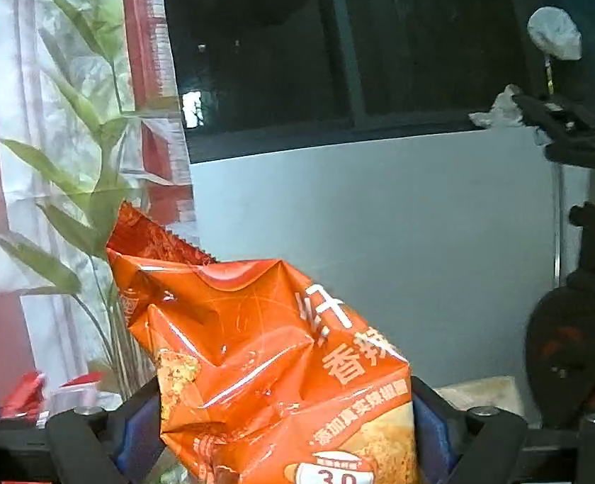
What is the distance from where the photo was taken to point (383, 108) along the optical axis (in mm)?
1529

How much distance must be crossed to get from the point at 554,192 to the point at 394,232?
61.2 centimetres

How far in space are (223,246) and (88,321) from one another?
1.727 feet

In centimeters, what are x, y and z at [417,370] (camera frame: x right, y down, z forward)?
(33.6, 35.8, 141.8)

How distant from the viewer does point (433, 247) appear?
143.3cm

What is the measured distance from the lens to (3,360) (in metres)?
0.620

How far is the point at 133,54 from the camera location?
2.805ft

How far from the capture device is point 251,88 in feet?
4.751

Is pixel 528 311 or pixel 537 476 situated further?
pixel 528 311

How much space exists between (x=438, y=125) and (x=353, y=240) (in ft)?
1.567

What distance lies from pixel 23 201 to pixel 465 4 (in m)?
1.566

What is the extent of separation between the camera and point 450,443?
0.312 ft

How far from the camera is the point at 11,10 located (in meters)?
0.654

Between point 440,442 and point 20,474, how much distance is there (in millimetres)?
81

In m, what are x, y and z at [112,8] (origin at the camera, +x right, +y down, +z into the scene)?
(-0.320, -0.412, 0.820)

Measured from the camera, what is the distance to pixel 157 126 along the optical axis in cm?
89.2

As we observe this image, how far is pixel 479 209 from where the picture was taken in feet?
4.861

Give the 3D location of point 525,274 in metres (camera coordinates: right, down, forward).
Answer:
(0.707, 0.097, 1.526)

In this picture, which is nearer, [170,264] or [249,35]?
[170,264]

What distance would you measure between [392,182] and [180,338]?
1324 millimetres

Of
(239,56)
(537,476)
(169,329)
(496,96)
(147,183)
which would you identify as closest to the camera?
(537,476)

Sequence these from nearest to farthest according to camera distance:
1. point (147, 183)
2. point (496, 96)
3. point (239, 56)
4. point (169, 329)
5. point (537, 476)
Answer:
point (537, 476)
point (169, 329)
point (147, 183)
point (239, 56)
point (496, 96)

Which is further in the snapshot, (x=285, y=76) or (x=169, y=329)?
(x=285, y=76)
